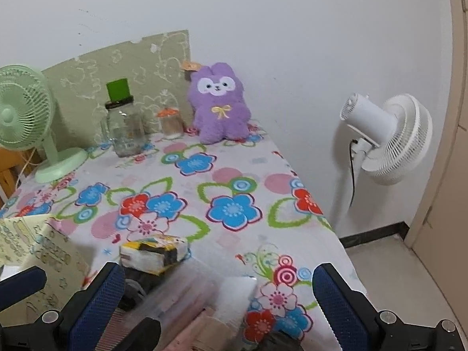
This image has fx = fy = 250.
**Assuming grippers parked at each side edge of the image and the closer one picks things up, will the right gripper pick up the white floor fan?**
yes

**To back away from the white floor fan, should the gripper move toward the right or left side of the image?**
left

